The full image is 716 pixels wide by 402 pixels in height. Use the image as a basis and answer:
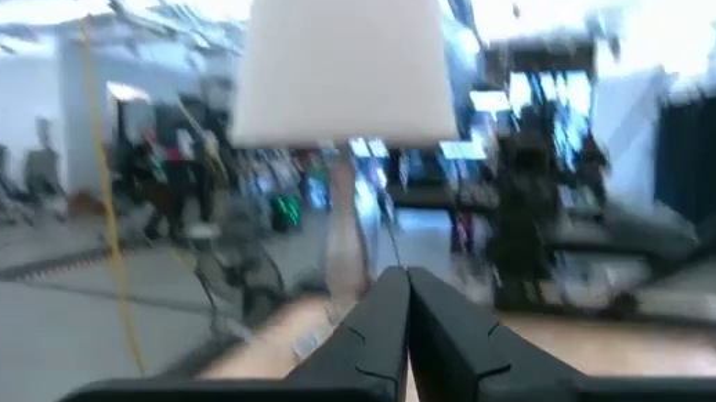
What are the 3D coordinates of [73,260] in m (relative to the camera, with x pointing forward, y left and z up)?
(4.128, 2.636, -0.552)

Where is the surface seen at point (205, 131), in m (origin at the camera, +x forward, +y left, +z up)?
(4.918, 1.675, 0.759)

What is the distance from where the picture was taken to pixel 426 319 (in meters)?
0.081

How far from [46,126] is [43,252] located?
5.140 ft

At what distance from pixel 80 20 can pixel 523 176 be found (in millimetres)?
5721

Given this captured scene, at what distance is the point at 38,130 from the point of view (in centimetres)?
498.0

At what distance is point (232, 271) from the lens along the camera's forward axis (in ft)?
9.135

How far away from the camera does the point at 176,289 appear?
350.3 cm

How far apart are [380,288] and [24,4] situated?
20.434 ft

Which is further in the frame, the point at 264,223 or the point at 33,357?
the point at 264,223

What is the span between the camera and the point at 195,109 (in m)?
4.955

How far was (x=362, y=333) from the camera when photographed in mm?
70

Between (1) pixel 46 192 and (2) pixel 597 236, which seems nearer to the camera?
(2) pixel 597 236

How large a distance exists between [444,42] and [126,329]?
2922mm

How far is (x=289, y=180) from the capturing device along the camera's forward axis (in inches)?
200.77

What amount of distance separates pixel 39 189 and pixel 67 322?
2.956 metres

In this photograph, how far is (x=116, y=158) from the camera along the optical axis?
494.8 cm

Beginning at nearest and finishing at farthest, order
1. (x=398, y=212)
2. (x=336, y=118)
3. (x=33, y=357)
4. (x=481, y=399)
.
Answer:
(x=481, y=399) → (x=336, y=118) → (x=398, y=212) → (x=33, y=357)

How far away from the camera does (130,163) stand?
15.954 ft

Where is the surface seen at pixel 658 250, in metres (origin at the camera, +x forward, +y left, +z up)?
(0.980, -0.665, -0.110)

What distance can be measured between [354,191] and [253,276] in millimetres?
2444

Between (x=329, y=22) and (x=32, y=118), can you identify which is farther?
(x=32, y=118)

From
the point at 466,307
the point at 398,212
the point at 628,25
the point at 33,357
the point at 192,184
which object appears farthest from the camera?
the point at 192,184
